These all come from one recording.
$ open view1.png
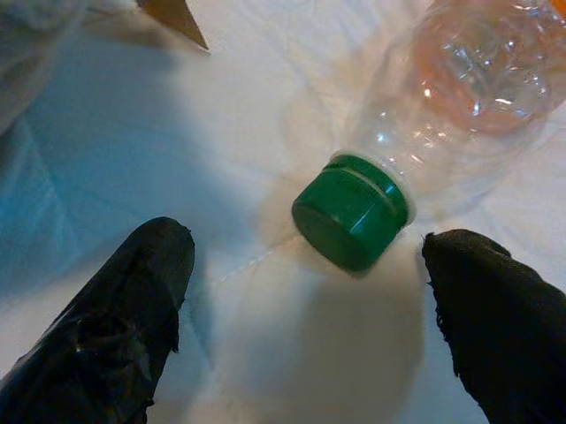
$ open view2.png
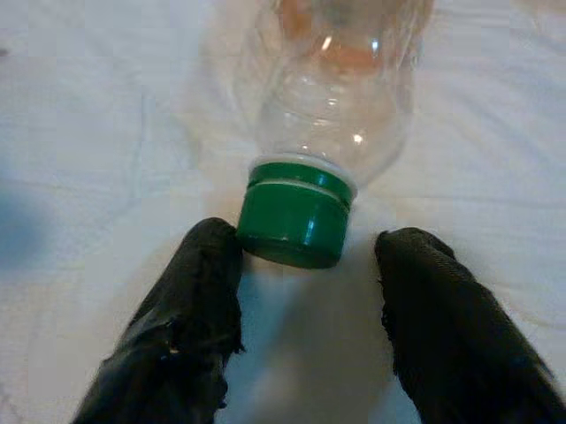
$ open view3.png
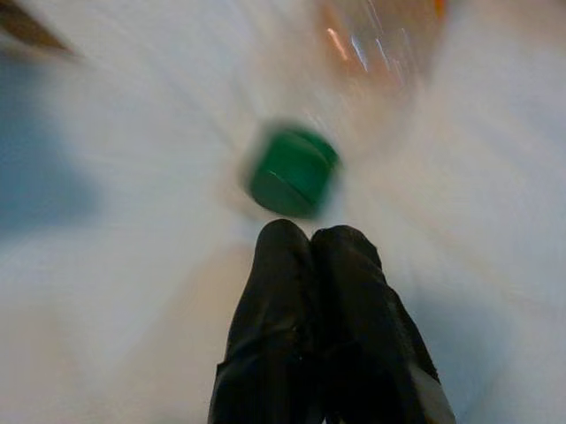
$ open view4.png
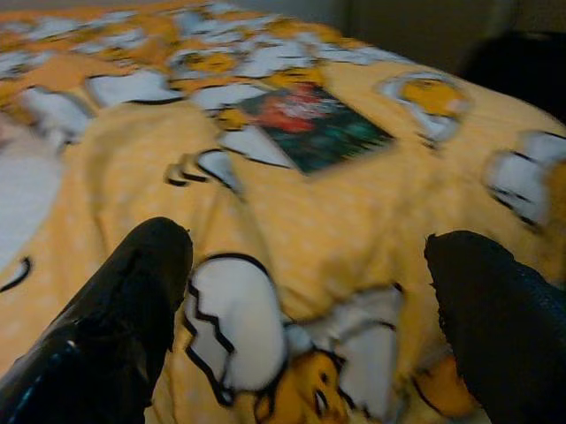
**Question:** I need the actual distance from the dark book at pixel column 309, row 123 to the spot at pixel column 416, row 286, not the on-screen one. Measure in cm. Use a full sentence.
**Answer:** The distance separating the dark book at pixel column 309, row 123 and the spot at pixel column 416, row 286 is roughly 24.9 centimeters.

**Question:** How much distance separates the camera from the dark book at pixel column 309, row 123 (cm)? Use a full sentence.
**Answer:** The dark book at pixel column 309, row 123 has a depth from the camera of 48.9 centimeters.

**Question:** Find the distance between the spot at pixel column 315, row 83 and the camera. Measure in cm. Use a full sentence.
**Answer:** The scene depth at the spot at pixel column 315, row 83 is 57.1 centimeters.

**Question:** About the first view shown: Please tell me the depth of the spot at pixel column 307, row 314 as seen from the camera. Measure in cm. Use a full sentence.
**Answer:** The distance from the camera to the spot at pixel column 307, row 314 is 10.6 centimeters.

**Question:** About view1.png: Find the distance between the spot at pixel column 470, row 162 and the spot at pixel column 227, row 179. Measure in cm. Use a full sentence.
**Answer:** Going straight from the spot at pixel column 470, row 162 to the spot at pixel column 227, row 179 covers 8.6 centimeters.

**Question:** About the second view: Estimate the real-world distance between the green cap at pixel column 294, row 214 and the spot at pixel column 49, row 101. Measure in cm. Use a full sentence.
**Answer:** The estimated distance from the spot at pixel column 49, row 101 to the green cap at pixel column 294, row 214 is 11.0 centimeters.

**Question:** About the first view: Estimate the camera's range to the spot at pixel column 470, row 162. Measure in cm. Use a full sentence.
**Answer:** The camera's distance to the spot at pixel column 470, row 162 comes out to 12.7 centimeters.

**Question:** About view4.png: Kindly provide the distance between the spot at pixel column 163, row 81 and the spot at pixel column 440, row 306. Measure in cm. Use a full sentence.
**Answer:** The spot at pixel column 440, row 306 lies at a distance from the spot at pixel column 163, row 81 of about 47.7 centimeters.

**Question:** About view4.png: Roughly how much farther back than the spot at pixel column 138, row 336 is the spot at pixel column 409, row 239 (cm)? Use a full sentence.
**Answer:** The spot at pixel column 409, row 239 sits deeper in the scene than the spot at pixel column 138, row 336, by 31.4 centimeters.

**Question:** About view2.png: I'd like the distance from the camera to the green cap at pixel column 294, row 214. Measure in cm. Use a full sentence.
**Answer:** Along the camera's viewing axis, the green cap at pixel column 294, row 214 is 9.2 centimeters out.

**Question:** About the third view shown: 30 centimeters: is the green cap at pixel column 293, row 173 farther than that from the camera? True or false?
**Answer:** false

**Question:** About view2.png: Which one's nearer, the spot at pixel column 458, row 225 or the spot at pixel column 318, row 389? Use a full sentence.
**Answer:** Checking the spot at pixel column 458, row 225 against the spot at pixel column 318, row 389, the one with less depth is the spot at pixel column 318, row 389.

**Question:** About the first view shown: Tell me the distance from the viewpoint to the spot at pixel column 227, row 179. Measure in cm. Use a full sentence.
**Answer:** Seen from the camera, the spot at pixel column 227, row 179 lies at a depth of 12.7 centimeters.

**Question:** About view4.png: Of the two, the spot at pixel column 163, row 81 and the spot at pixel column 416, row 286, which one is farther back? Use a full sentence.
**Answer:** Of the spot at pixel column 163, row 81 and the spot at pixel column 416, row 286, the camera is farther from the spot at pixel column 163, row 81.

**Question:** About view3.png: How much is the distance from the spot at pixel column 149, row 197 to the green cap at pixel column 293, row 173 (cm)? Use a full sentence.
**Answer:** The Euclidean distance from the spot at pixel column 149, row 197 to the green cap at pixel column 293, row 173 measures 5.6 centimeters.

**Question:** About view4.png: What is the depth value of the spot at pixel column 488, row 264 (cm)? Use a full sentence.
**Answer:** The spot at pixel column 488, row 264 appears at a camera distance of 7.8 centimeters.

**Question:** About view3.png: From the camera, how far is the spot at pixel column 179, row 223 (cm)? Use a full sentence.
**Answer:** The camera is separated from the spot at pixel column 179, row 223 by 12.9 centimeters.

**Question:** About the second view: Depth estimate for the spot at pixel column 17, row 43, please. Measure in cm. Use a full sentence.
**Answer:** The distance from the camera to the spot at pixel column 17, row 43 is 15.0 centimeters.

